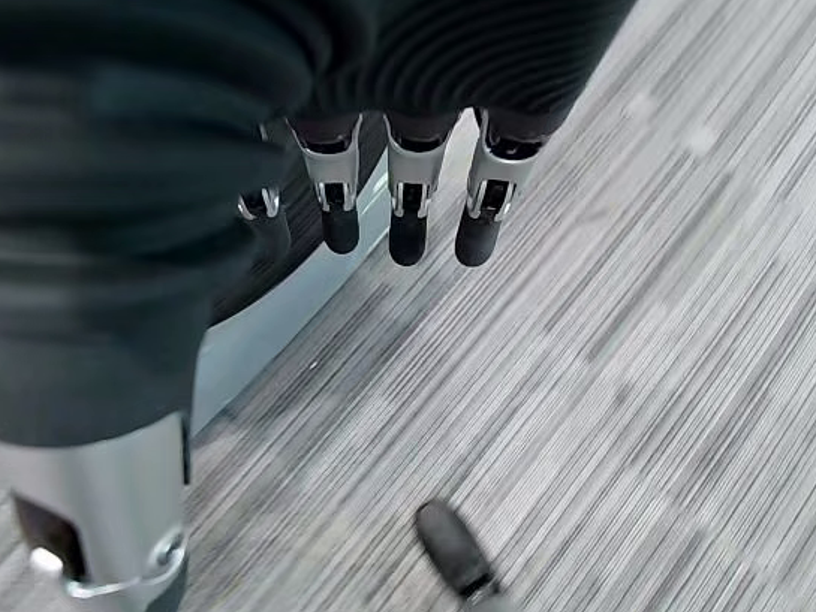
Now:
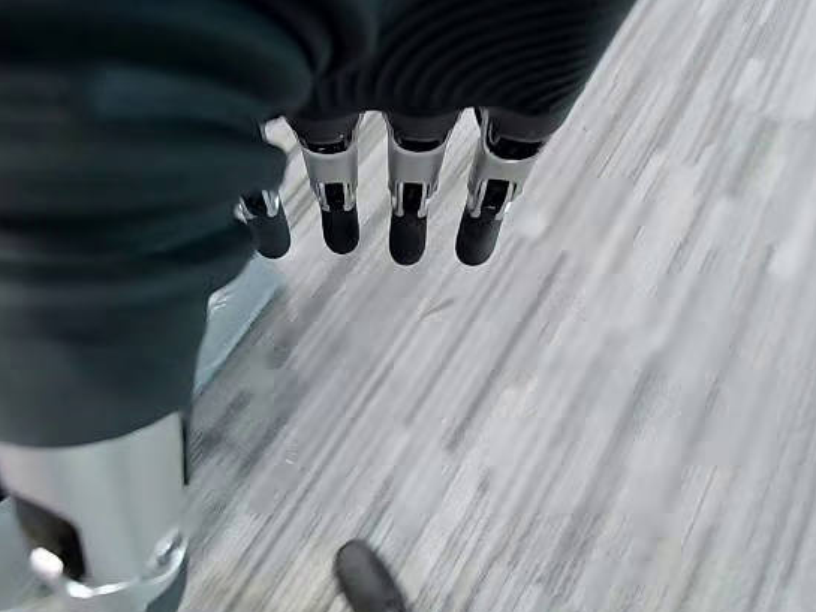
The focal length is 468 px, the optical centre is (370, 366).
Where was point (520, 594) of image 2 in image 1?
[646, 502]
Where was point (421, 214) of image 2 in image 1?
on the gripper
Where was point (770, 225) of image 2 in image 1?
out of view
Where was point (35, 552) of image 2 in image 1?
on the gripper
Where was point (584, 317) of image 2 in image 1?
[740, 245]
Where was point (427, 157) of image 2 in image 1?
on the gripper
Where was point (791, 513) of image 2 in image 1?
out of view
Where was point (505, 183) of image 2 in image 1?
on the gripper
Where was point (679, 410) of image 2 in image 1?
out of view
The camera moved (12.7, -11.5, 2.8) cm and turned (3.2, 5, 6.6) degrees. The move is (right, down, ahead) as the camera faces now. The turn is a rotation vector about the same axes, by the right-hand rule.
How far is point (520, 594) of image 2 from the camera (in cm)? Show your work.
Match in image 1: (646, 502)
Lens distortion: small
With the camera's turn undone = (646, 502) rotated by (-3.2, -5, -6.6) degrees = (612, 494)
Parallax in y = 494 - 594 = -100 px
Pixels from centre = 494 - 366 = 128 px
Depth = (focal length * move down - pixels from centre * move ahead) / parallax = (468 * (-11.5) - 128 * 2.8) / (-100) = (-5382 - 358.4) / (-100) = -5740.4 / (-100) = 57.4 cm
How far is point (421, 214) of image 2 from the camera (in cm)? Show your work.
Match in image 1: it moves with the camera, so can't triangulate
Estimated depth ≈ 18.4 cm
